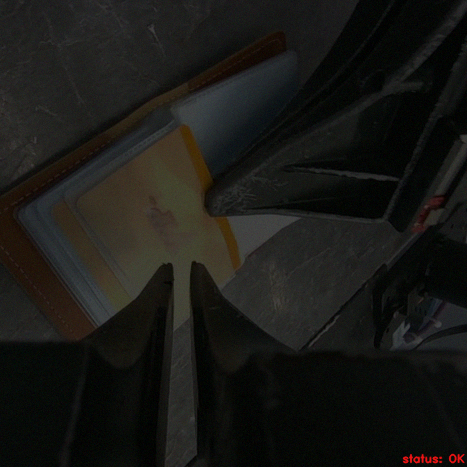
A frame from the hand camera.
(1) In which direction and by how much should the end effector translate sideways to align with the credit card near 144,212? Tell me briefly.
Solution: 1.5 centimetres left.
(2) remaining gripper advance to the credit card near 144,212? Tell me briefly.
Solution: About 2.7 centimetres along the axis.
